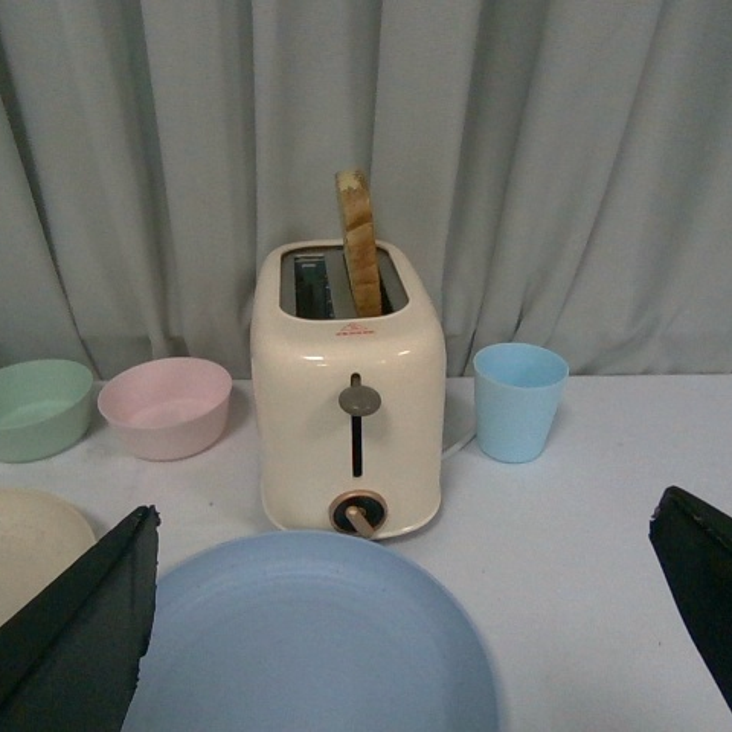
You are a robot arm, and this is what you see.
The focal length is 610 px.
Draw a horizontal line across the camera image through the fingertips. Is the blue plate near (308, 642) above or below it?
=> The blue plate near (308, 642) appears below the fingertips in the camera image.
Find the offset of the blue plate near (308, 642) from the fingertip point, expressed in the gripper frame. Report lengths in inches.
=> The blue plate near (308, 642) is 0.9 inches left, 10.0 inches down and 6.2 inches forward.
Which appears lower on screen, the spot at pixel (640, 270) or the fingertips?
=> In the camera image, the fingertips appear lower than the spot at pixel (640, 270).
